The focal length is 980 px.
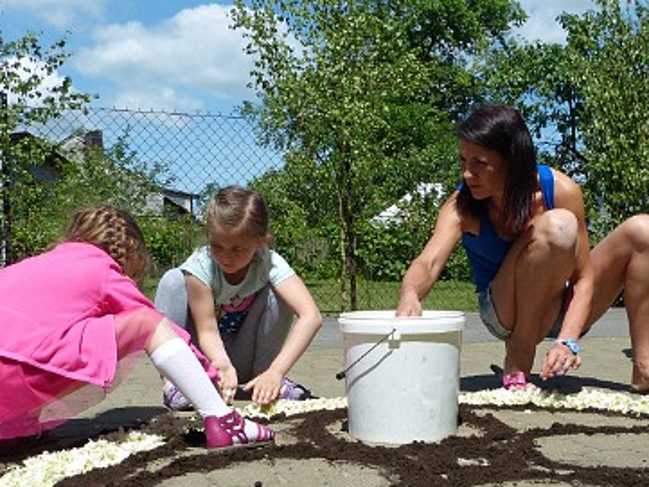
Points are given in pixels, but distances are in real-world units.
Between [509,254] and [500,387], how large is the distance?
0.71m

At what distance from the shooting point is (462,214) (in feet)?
13.3

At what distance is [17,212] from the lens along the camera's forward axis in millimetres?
9289

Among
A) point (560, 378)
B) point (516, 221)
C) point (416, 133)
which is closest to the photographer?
point (516, 221)

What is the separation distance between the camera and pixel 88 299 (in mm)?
3326

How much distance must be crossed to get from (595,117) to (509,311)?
7699 millimetres

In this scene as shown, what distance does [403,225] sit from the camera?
10.7 m

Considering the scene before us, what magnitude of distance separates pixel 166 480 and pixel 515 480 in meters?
1.02

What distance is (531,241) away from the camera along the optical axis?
158 inches

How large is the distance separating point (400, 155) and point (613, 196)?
2722 millimetres

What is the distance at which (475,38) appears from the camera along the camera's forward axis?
43.1m

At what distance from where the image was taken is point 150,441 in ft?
11.4

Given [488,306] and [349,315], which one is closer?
[349,315]

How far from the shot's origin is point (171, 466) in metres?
3.07

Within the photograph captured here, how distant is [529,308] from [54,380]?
1.98 metres

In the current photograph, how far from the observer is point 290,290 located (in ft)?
13.6

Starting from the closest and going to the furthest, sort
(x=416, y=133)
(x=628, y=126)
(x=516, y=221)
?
1. (x=516, y=221)
2. (x=628, y=126)
3. (x=416, y=133)

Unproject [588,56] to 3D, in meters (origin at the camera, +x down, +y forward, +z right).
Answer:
(-2.32, 12.04, 3.28)

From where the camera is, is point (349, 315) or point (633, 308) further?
point (633, 308)

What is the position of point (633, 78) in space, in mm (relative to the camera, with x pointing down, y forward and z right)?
(-1947, 11377, 3636)

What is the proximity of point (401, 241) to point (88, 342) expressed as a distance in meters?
7.57

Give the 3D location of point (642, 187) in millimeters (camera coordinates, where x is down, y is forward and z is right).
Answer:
(-636, 11014, 3628)

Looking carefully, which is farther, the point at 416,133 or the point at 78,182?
the point at 416,133
